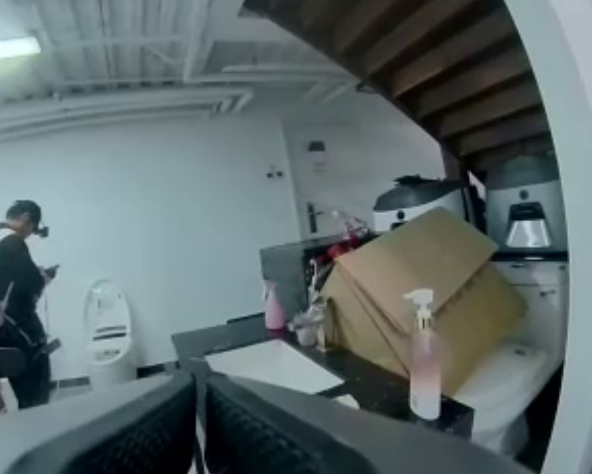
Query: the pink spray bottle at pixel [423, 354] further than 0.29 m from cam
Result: Yes.
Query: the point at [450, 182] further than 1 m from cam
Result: Yes.
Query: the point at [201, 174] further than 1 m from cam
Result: Yes.
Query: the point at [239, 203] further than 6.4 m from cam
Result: No.
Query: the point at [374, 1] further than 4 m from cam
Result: No.
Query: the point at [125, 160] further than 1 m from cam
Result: Yes.
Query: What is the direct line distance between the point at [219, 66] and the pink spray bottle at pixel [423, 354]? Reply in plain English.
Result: As the crow flies, the point at [219, 66] to the pink spray bottle at pixel [423, 354] is 2.65 m.
